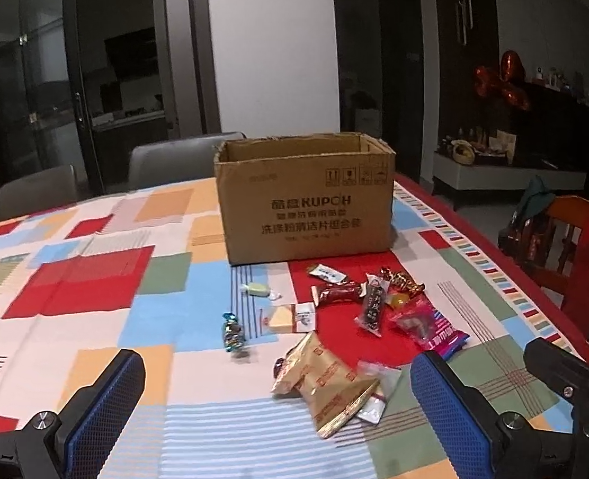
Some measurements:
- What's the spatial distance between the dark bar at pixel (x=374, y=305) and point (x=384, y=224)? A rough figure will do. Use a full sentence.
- The direct distance between the dark bar at pixel (x=374, y=305) and point (x=384, y=224) works out to 14 cm.
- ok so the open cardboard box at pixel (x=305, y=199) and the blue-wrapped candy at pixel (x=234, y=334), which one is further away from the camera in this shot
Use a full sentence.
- Of the pair the open cardboard box at pixel (x=305, y=199) and the blue-wrapped candy at pixel (x=234, y=334), the one farther out is the open cardboard box.
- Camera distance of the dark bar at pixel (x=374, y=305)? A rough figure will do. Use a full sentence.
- The distance from the camera to the dark bar at pixel (x=374, y=305) is 34 cm.
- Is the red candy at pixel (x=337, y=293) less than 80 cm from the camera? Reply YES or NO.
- YES
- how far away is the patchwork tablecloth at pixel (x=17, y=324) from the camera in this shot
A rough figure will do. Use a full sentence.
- Along the camera's viewing axis, the patchwork tablecloth at pixel (x=17, y=324) is 34 cm out.
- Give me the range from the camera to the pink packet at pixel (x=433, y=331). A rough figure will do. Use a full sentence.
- Measured from the camera, the pink packet at pixel (x=433, y=331) is 30 cm away.
